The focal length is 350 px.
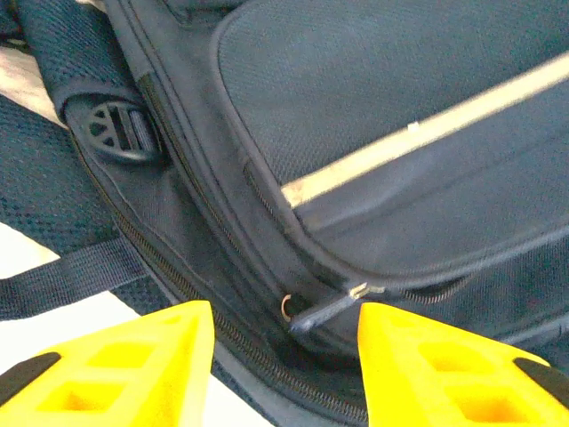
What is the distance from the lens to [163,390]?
0.060m

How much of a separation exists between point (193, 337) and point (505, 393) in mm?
60

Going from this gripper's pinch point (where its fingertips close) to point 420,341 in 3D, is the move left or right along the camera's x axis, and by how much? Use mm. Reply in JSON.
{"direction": "right", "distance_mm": 27}

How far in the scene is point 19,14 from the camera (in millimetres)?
179

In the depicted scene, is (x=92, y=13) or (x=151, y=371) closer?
(x=151, y=371)

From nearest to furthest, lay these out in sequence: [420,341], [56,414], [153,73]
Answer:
[56,414], [420,341], [153,73]

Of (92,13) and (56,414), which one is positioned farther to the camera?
(92,13)

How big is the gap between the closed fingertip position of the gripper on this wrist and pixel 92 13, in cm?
19.6

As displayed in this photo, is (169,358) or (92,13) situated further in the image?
(92,13)

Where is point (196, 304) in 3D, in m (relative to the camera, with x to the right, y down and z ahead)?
(-0.022, 0.023, 0.087)

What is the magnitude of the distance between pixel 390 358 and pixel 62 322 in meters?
0.160

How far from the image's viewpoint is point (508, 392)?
5.7 centimetres

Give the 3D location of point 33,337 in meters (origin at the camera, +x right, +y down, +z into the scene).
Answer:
(-0.115, 0.058, 0.159)

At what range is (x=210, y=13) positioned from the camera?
19.1cm

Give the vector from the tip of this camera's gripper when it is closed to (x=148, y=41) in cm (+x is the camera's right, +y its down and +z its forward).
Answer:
(-6.9, -11.6, 7.9)

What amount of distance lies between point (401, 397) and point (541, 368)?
2.5 cm

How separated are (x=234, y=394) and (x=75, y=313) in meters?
0.094

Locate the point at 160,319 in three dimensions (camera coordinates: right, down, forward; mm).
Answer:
(-28, 25, 79)

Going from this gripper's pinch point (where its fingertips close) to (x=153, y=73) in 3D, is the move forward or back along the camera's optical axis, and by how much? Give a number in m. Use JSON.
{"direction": "forward", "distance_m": 0.075}

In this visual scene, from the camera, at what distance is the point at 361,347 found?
94mm

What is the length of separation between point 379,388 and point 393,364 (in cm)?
1.5

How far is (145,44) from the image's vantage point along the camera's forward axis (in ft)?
0.570

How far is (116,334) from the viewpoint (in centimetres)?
7.2

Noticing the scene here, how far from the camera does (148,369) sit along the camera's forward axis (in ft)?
0.197

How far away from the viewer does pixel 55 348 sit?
67 mm

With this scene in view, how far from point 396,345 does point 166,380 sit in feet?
0.144

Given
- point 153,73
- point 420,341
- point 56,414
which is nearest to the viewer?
point 56,414
